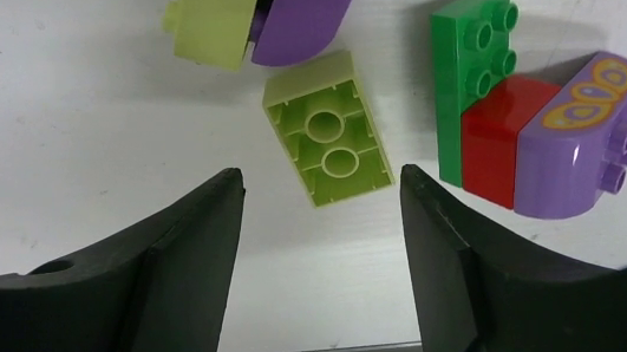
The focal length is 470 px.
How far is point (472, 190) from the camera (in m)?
0.16
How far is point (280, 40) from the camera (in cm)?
12.8
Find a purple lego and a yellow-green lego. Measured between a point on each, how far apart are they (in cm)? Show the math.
Purple lego: pixel (577, 148), depth ≈ 13.2 cm
Yellow-green lego: pixel (315, 105), depth ≈ 15.1 cm
Difference across the image ≈ 7.7 cm
Depth difference = 15.1 - 13.2 = 1.9 cm
Straight-line distance = √(difference across the image² + depth difference²) = √(7.7² + 1.9²) = 7.9 cm
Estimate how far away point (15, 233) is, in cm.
20.0
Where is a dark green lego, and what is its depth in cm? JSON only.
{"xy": [472, 58], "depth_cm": 14.4}
